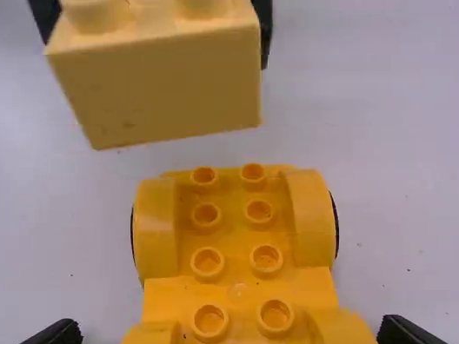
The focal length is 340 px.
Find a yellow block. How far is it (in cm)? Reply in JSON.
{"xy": [149, 70], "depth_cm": 5.3}
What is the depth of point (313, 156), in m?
0.154
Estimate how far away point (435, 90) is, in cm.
18.4
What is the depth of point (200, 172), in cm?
10.3
